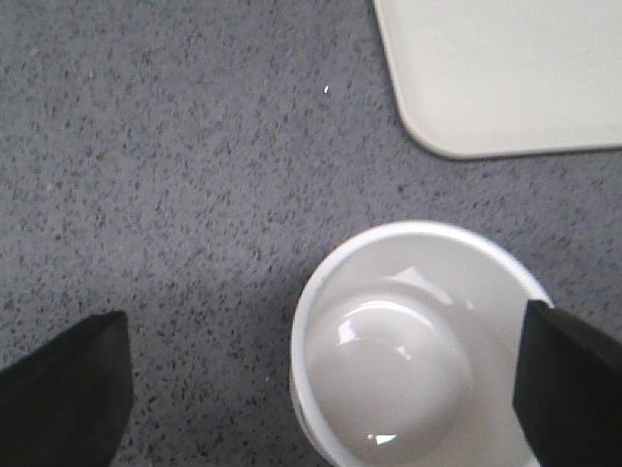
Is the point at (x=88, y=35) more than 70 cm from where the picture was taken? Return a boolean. False
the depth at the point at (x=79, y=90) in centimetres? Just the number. 31.1
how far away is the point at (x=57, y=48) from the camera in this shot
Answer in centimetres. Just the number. 31.9
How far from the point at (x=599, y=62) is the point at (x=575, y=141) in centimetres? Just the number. 6.9
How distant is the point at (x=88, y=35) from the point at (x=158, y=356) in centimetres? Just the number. 18.5
